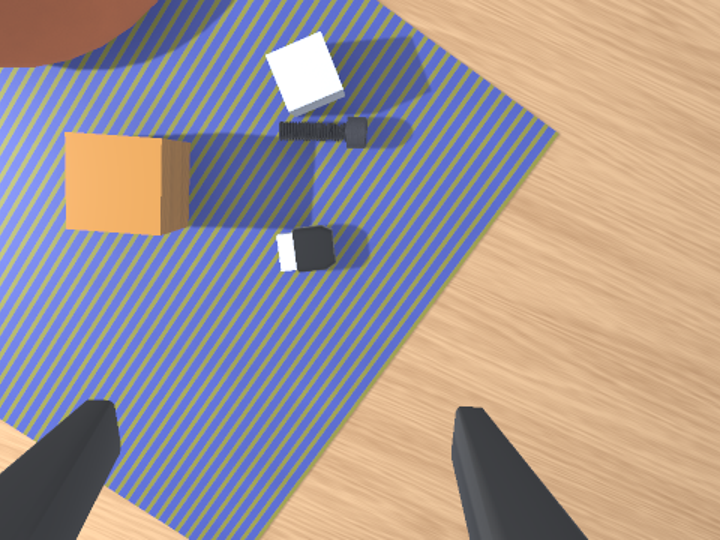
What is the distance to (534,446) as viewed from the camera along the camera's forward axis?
40.1 cm

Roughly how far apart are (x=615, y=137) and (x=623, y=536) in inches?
10.49

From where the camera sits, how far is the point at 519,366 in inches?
15.45

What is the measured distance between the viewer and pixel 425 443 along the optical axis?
402 mm

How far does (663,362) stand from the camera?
391mm

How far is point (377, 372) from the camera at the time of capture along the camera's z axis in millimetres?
393

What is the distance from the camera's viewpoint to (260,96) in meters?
0.365

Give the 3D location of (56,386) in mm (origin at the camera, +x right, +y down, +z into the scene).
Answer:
(-203, 78, 398)

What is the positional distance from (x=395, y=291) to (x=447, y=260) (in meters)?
0.039

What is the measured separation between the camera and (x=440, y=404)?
0.397 m

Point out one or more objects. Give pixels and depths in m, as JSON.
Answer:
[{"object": "plug", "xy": [306, 249], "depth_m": 0.364}, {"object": "bolt", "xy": [327, 132], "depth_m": 0.356}, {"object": "block", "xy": [305, 75], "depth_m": 0.331}, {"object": "cube", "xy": [126, 183], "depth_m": 0.323}]

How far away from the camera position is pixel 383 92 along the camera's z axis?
1.195ft

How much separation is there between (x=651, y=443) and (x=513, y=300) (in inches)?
5.30

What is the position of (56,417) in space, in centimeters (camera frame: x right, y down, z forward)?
(-20.5, 10.0, 40.2)

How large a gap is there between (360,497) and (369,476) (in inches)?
0.66
